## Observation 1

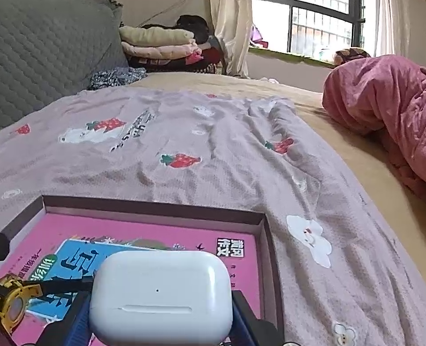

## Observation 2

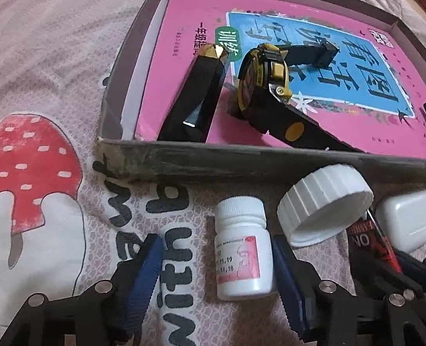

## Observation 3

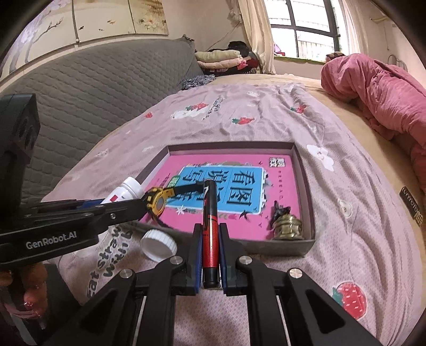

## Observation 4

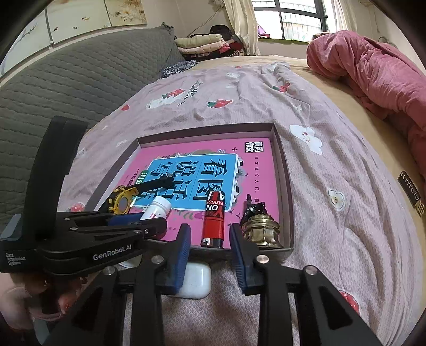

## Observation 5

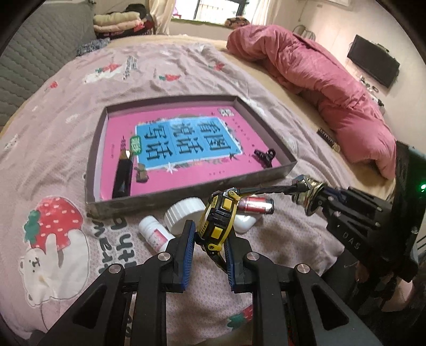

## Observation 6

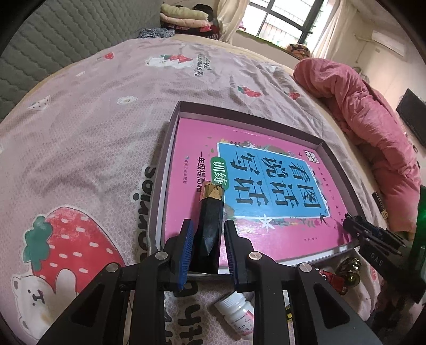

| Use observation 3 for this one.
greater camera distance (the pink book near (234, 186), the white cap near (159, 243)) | the pink book |
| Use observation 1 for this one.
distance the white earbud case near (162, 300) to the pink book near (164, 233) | 8.9 inches |
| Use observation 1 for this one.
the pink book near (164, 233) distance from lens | 12.3 inches |
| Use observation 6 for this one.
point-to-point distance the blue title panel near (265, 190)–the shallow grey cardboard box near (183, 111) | 6.6 inches |
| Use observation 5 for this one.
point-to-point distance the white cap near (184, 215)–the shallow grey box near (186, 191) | 1.3 inches |
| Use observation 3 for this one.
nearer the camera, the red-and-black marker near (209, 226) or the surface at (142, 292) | the surface at (142, 292) |
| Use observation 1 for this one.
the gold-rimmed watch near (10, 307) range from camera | 6.2 inches |
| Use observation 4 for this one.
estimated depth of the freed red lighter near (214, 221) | 7.0 inches |
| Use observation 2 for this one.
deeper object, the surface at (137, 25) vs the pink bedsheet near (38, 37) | the pink bedsheet near (38, 37) |
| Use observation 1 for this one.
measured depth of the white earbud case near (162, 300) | 3.6 inches |
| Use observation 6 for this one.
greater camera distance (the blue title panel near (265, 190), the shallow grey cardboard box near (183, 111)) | the shallow grey cardboard box |
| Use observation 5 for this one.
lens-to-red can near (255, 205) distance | 8.0 inches |
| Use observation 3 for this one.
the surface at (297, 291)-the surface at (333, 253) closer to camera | the surface at (297, 291) |
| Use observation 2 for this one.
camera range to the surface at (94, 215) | 4.5 inches |
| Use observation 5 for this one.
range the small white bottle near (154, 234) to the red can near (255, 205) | 5.0 inches |
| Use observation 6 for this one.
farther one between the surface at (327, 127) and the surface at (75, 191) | the surface at (327, 127) |
